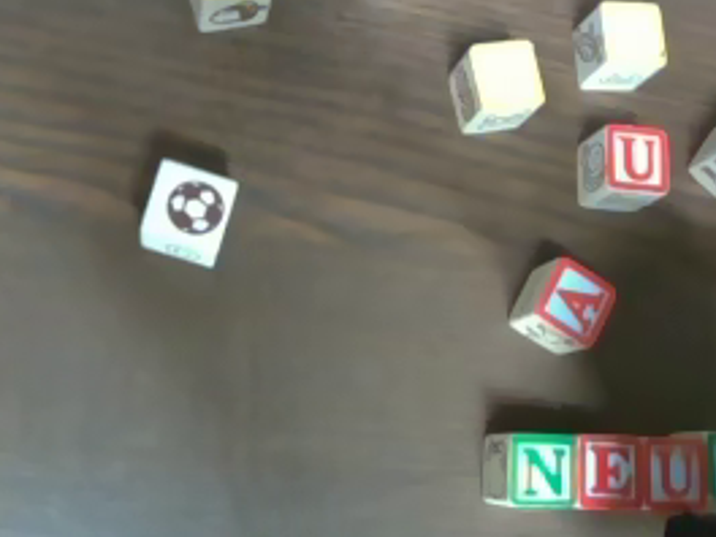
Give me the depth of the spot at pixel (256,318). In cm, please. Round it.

37 cm

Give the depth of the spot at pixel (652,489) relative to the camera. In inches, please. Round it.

14 in

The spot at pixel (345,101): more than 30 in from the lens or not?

nope

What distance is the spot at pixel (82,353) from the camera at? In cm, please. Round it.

35 cm

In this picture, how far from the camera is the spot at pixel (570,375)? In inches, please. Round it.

16 in

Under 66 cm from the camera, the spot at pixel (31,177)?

yep

